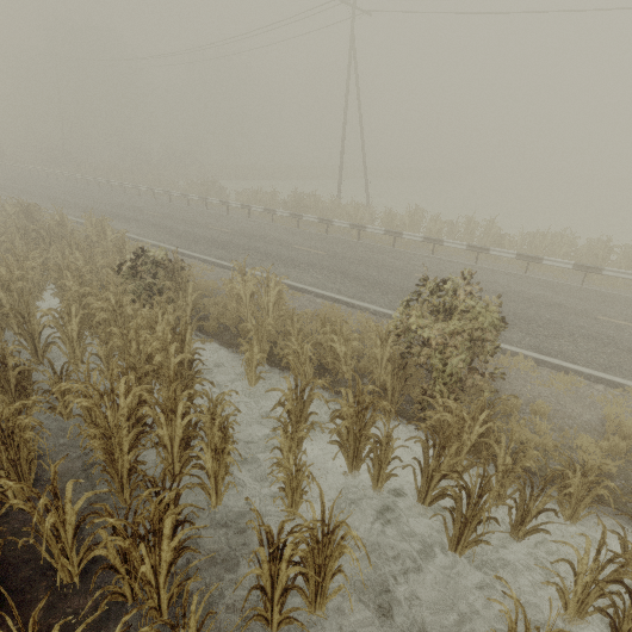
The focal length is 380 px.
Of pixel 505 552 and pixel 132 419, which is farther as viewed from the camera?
pixel 132 419

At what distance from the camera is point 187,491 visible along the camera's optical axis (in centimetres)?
589

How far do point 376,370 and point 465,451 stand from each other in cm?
245

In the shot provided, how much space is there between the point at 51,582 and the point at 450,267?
589 inches

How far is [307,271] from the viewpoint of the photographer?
1438 cm

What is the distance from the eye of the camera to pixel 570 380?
852cm

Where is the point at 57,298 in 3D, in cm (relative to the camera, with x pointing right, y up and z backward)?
(-832, 56, -1238)

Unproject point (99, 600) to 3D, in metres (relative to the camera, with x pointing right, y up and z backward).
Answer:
(-2.51, -3.30, -4.43)

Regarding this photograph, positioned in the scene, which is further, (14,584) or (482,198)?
(482,198)

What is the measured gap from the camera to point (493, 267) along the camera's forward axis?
16.7 m

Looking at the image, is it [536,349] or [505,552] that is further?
[536,349]

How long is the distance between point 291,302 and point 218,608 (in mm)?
8610

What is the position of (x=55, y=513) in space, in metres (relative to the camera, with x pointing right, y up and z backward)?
(-2.64, -2.00, -3.89)

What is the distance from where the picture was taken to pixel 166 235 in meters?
18.5

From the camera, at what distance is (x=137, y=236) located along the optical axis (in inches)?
718

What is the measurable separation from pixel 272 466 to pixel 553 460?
471cm

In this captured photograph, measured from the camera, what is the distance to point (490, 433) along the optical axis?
5.80m

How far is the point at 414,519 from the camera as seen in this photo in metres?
5.69

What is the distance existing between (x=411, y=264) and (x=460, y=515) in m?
12.1

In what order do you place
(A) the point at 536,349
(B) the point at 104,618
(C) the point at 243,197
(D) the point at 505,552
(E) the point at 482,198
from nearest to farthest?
(B) the point at 104,618 → (D) the point at 505,552 → (A) the point at 536,349 → (C) the point at 243,197 → (E) the point at 482,198

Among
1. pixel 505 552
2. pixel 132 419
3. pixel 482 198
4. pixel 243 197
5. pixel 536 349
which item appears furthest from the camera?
pixel 482 198
